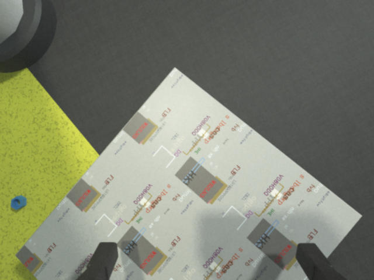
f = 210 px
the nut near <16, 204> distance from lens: 6.9 in.
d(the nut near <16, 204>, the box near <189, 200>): 6.0 in.
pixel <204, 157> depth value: 5.3 in.
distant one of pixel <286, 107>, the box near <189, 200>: Pixel <286, 107>.
